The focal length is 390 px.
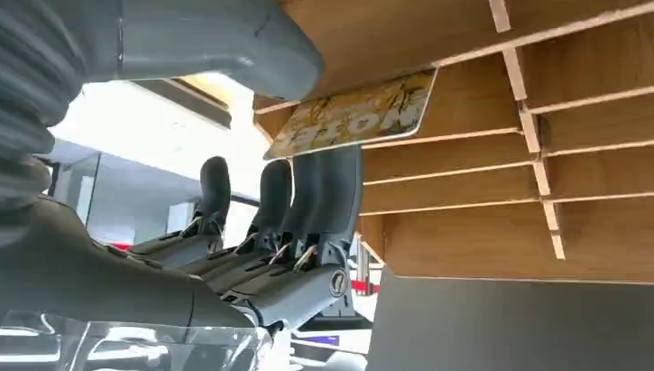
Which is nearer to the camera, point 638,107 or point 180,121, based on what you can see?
point 638,107

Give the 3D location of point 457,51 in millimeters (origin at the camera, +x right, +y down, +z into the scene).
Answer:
(40, -41, 121)

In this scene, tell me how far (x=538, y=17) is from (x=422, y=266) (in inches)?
6.24

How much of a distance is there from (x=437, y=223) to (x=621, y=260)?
0.091 m

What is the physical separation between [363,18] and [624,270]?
0.541 ft

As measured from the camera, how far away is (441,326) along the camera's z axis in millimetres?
311

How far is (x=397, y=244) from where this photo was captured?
0.249 metres

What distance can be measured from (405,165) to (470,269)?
85 mm

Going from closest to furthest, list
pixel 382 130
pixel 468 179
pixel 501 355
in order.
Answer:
pixel 382 130, pixel 468 179, pixel 501 355

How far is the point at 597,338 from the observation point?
0.257m

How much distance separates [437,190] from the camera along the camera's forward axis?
7.50 inches

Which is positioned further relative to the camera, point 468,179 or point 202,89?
point 202,89

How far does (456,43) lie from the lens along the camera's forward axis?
4.80 inches

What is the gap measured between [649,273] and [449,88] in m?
0.128

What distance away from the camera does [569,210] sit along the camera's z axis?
0.203m

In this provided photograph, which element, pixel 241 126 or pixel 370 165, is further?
pixel 241 126

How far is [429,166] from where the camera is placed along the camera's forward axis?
16.9 cm

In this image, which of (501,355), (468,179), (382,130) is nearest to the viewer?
(382,130)

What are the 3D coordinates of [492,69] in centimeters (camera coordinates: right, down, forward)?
(6.1, -4.3, 14.5)

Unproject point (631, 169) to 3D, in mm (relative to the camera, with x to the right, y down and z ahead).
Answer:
(115, -6, 149)

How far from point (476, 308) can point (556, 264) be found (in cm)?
12.0

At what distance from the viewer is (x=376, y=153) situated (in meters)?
0.187

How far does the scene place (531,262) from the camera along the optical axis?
205 mm
